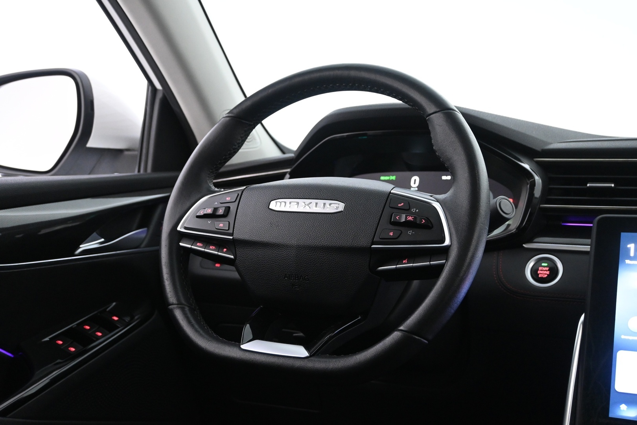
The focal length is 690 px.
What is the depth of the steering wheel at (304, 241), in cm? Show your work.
Opposite edges: (161, 227), (488, 225)
Real size ≈ 35.5 cm
Size in the image = √((488 - 161)² + (227 - 225)²) = 327 px
Distance from the camera = focal length × real size / size in the image = 690 × 35.5 / 327 = 74.9 cm
